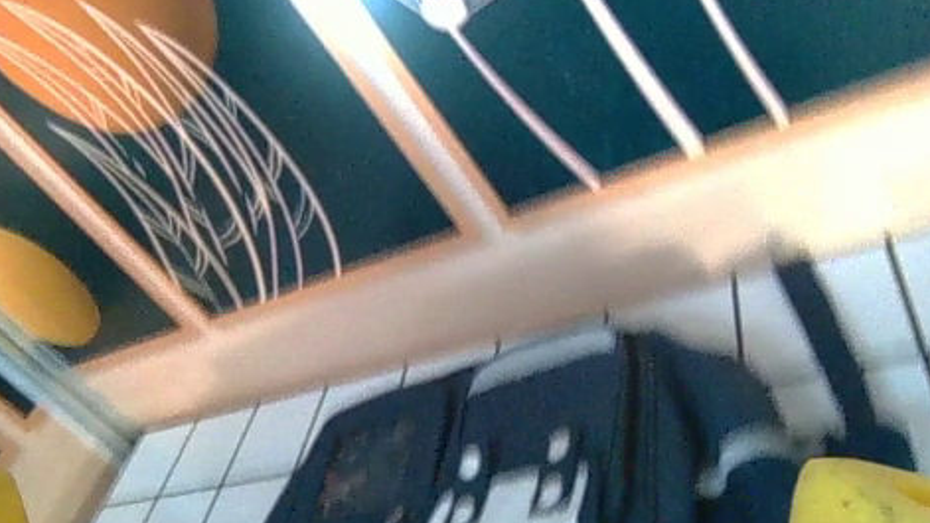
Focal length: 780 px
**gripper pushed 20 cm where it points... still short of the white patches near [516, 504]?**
Yes.

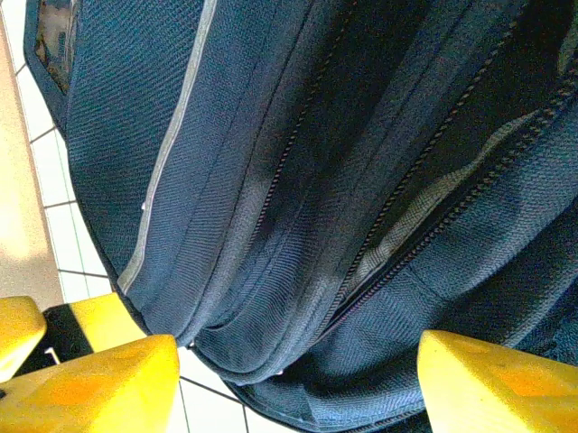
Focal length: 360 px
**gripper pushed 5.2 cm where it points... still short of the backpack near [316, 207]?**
No.

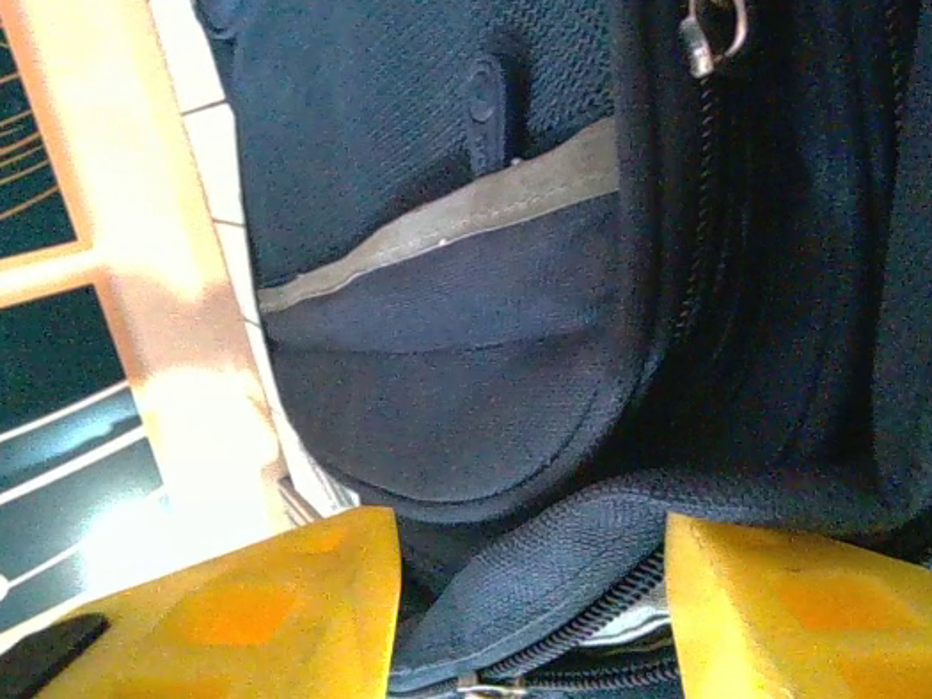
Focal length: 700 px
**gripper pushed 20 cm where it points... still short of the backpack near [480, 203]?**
No.

